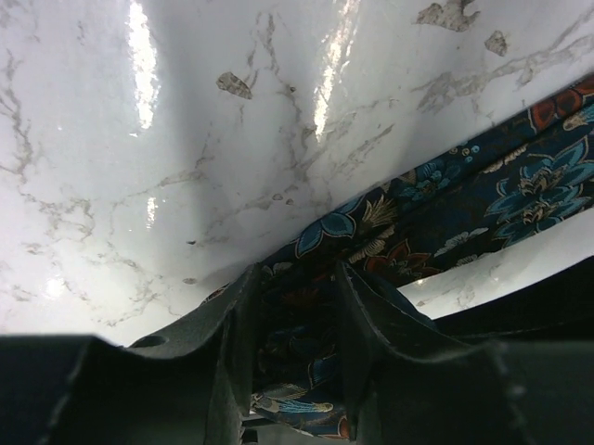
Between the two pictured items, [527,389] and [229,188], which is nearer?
[527,389]

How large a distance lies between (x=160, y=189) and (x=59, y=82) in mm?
42

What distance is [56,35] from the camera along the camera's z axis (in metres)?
0.088

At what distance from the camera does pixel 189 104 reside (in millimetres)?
106

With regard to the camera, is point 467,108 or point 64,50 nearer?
point 64,50

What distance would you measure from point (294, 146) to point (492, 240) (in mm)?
107

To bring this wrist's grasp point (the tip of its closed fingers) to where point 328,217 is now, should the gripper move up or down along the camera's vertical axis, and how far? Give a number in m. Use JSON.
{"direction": "up", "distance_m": 0.021}

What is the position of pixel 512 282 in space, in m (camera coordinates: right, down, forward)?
(0.128, 0.036, 0.219)

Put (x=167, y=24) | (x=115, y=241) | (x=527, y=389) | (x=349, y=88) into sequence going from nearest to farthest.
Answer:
(x=527, y=389)
(x=167, y=24)
(x=349, y=88)
(x=115, y=241)

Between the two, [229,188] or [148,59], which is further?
[229,188]

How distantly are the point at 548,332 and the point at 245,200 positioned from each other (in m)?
0.120

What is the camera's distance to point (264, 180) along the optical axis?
0.131m

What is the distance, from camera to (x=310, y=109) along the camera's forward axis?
11.4 cm

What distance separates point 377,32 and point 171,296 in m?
0.139

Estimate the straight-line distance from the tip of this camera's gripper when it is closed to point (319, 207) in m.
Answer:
0.027

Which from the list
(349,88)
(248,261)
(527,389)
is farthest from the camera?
(248,261)

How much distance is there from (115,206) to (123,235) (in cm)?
1.6

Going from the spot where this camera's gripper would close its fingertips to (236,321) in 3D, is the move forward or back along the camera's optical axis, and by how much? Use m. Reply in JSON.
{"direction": "back", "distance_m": 0.059}

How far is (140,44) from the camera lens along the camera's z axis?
0.092m

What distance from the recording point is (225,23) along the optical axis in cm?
9.2

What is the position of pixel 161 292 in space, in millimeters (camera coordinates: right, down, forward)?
(-65, 32, 167)

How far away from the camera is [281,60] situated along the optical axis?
10.2 cm

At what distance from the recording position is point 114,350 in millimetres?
40

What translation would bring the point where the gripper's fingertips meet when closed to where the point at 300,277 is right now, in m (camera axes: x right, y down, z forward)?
(0.001, 0.005, 0.013)

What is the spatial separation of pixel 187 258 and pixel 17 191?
0.206 feet

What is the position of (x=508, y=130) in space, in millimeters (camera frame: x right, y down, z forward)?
(75, -34, 131)

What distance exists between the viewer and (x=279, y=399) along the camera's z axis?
14.8cm
